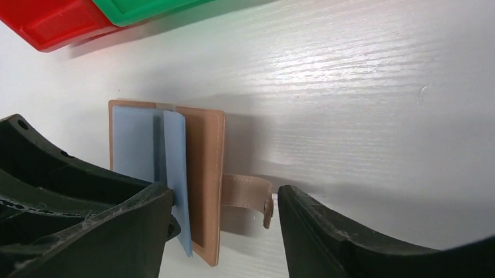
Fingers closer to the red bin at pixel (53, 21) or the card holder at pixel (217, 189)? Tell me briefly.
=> It's the card holder.
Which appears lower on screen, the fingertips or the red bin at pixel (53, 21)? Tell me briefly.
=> In the photo, the fingertips appear lower than the red bin at pixel (53, 21).
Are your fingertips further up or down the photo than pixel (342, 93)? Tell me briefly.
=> In the photo, the fingertips appear further down.
